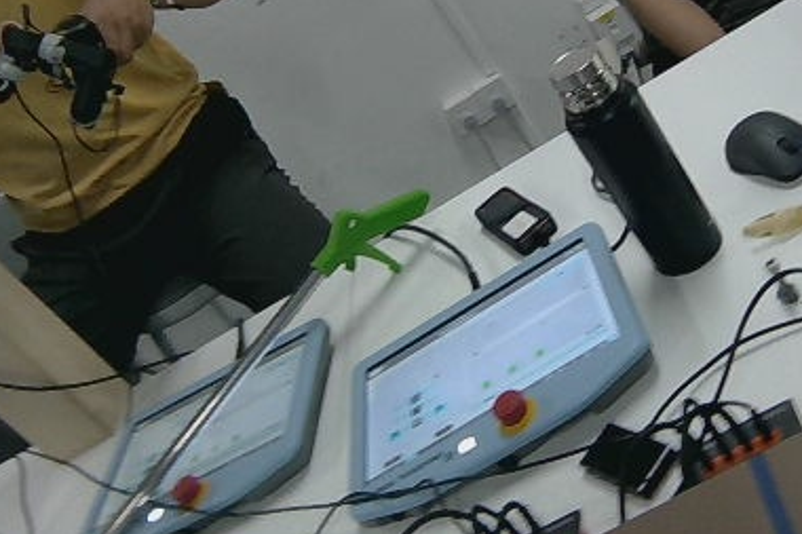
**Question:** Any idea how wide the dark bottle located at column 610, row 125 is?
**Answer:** Roughly 6.6 centimetres.

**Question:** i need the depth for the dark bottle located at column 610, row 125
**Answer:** Roughly 81.6 centimetres.

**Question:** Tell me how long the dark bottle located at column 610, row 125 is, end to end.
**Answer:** Roughly 23.1 centimetres.

